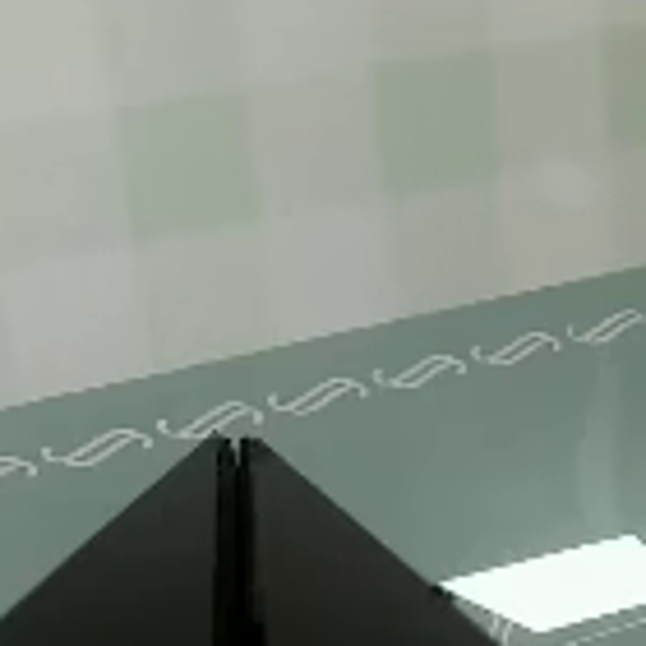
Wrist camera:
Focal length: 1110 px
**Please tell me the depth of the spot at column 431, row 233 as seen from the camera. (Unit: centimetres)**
roughly 34.7 cm

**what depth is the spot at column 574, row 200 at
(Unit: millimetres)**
roughly 362 mm

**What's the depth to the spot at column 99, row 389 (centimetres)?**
roughly 32.0 cm

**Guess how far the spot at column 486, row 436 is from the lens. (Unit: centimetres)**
roughly 36.9 cm

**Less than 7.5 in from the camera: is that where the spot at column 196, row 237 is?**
no

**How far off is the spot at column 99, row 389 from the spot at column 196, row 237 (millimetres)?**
roughly 53 mm

